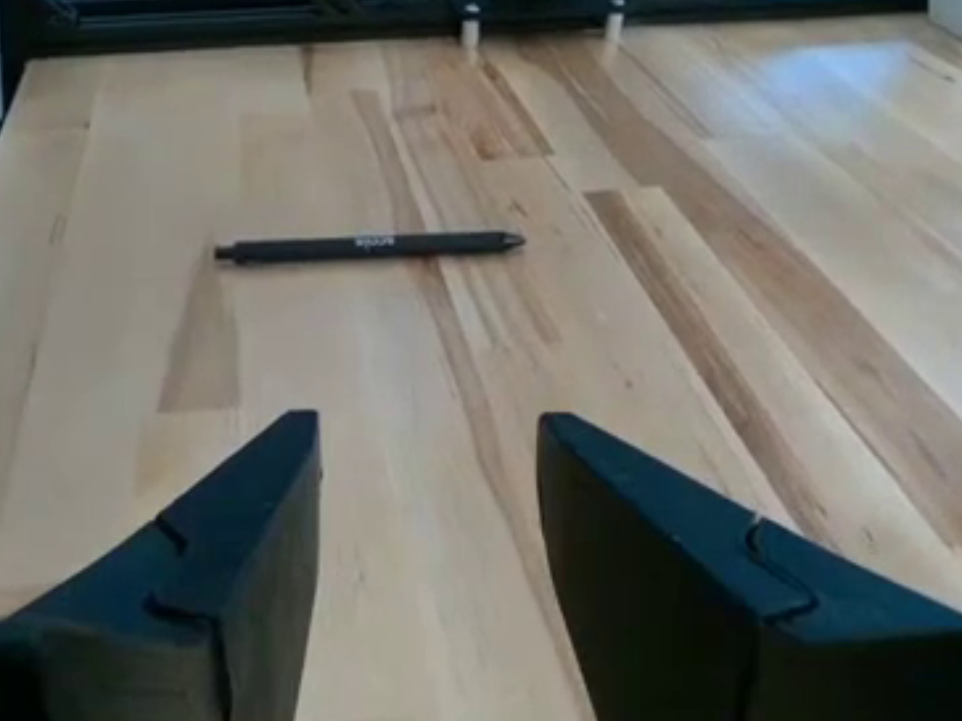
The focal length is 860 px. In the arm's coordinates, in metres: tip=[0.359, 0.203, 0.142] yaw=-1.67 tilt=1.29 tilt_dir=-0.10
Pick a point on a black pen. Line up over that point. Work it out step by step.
Black pen: pixel (429, 244)
Spot straight below the gripper: below the image
Offset right in the image ~ 0.019 m
Offset up in the image ~ 0.264 m
Image right, in the arm's axes = (cos(yaw), sin(yaw)) = (cos(-1.67), sin(-1.67)) = (-0.099, -0.995)
Image up, in the arm's axes = (-sin(yaw), cos(yaw)) = (0.995, -0.099)
Move = offset right * image right + offset up * image up = 0.019 * (-0.099, -0.995) + 0.264 * (0.995, -0.099) = (0.261, -0.045) m
Target = tip + move = (0.359, 0.203) + (0.261, -0.045) = (0.620, 0.158) m
Distance to move = sqrt(0.261**2 + (-0.045)**2) = 0.265 m
Lined up before moving (within 0.02 m)? 0.265 >= 0.02, so no
